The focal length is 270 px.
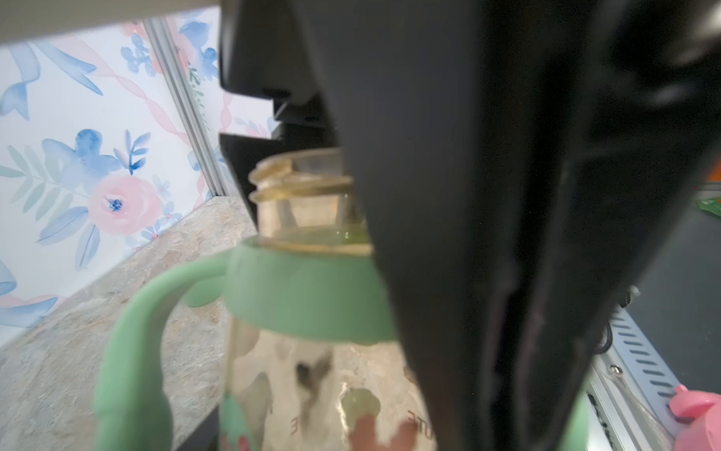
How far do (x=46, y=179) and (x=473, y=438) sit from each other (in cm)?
69.3

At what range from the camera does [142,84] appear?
605 mm

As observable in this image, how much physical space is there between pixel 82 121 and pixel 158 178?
0.163 meters

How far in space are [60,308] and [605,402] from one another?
2.442 ft

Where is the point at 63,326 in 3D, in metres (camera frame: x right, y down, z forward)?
(-0.449, 0.143, 0.397)

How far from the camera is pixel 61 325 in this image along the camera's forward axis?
15.64 inches

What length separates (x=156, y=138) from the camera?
0.634 m

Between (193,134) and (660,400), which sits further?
(193,134)

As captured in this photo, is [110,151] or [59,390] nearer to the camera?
[59,390]

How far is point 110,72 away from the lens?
544mm

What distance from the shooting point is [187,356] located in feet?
1.099

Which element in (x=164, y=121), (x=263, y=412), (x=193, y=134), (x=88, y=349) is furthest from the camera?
(x=193, y=134)

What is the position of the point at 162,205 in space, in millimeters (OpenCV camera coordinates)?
(-483, -45, 649)

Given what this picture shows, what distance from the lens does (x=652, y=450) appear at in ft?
0.710

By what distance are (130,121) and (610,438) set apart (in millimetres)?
886

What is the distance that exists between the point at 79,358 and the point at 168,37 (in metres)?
0.642

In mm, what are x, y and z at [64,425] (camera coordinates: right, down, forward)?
(-318, 201, 280)

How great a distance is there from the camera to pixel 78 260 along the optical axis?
0.489m

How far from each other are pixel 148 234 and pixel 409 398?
29.26 inches

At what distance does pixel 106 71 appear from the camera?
1.765ft

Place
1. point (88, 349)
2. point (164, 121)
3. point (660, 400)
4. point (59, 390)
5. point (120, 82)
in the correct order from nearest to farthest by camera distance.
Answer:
point (660, 400) < point (59, 390) < point (88, 349) < point (120, 82) < point (164, 121)

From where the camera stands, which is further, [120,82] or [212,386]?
[120,82]

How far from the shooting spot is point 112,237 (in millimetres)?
543
